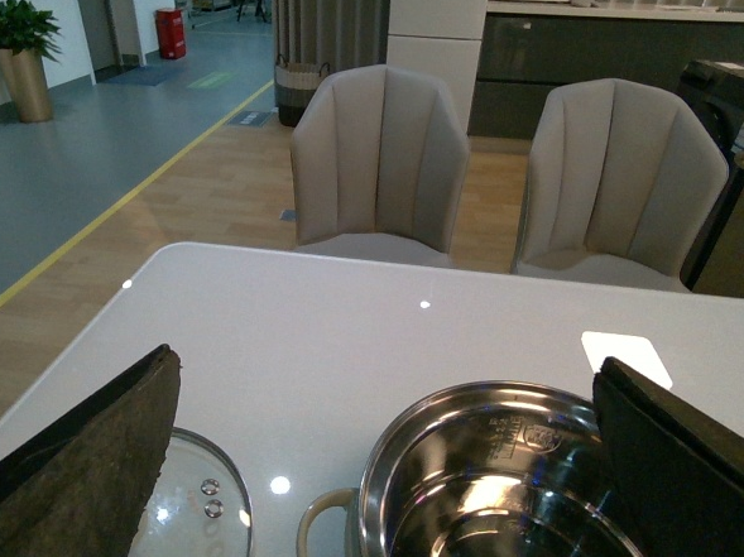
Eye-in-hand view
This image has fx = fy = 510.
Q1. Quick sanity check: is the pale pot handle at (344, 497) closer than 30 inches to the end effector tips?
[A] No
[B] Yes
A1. B

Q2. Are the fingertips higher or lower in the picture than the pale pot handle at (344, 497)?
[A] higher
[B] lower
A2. A

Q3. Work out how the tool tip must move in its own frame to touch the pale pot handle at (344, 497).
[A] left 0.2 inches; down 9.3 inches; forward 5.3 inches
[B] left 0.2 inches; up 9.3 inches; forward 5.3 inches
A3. A

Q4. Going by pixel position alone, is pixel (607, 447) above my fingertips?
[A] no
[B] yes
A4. A

